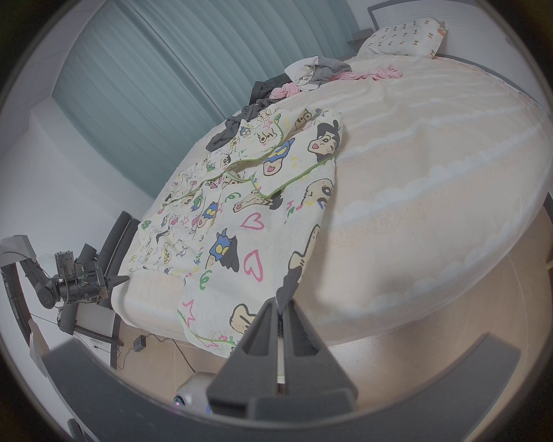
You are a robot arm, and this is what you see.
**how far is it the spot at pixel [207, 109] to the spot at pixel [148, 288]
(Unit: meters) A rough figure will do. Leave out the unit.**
1.68

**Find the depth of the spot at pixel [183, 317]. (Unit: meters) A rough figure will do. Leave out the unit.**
0.12

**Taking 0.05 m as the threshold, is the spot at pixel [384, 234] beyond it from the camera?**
yes

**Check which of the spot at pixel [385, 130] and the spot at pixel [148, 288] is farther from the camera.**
spot at pixel [148, 288]

